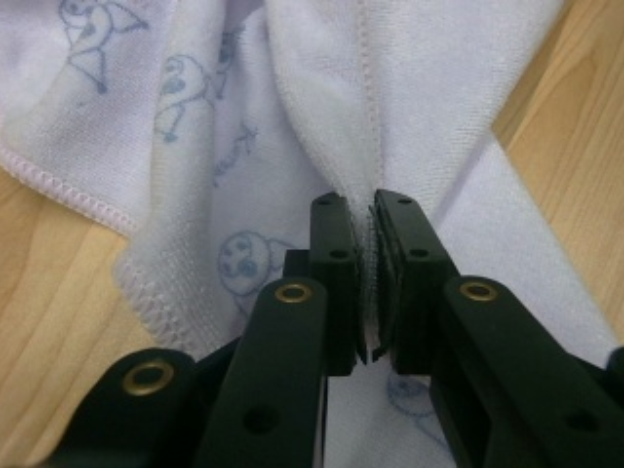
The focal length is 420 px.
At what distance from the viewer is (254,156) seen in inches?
5.19

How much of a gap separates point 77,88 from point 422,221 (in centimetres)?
11.4

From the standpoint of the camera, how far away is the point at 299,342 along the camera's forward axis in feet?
0.208

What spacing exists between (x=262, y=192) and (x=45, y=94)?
3.08 inches

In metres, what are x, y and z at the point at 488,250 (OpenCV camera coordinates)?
(0.048, 0.005, 0.112)

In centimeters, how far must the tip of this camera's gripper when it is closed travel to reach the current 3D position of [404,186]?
2.1

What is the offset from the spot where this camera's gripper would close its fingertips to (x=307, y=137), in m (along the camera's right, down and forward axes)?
(-0.016, -0.028, 0.005)

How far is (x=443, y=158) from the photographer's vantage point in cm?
12.1

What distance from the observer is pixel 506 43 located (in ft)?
0.443

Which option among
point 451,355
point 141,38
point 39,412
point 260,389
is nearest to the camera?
point 260,389

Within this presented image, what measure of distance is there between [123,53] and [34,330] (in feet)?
0.301

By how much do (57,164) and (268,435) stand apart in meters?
0.114

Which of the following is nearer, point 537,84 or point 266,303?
point 266,303

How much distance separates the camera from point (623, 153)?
139 mm

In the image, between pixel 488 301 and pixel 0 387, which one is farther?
pixel 0 387

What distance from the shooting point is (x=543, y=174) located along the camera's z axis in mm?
137

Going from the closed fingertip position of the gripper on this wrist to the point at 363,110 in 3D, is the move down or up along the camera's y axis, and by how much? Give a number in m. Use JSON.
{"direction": "up", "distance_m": 0.038}

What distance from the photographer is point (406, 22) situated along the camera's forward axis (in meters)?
0.137

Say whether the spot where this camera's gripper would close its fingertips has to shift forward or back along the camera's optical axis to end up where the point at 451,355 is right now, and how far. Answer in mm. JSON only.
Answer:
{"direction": "back", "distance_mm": 36}

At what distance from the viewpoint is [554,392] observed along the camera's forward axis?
51 millimetres

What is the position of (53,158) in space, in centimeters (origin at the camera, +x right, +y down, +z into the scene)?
(-7.6, -2.2, 12.7)

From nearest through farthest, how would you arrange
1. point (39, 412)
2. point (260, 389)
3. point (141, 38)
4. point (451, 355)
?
1. point (260, 389)
2. point (451, 355)
3. point (39, 412)
4. point (141, 38)

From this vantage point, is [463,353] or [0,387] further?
[0,387]

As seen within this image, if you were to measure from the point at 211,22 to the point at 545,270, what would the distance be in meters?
0.123

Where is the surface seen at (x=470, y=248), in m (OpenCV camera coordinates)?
(0.043, 0.004, 0.113)

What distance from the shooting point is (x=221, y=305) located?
111mm

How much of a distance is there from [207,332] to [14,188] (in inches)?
3.50
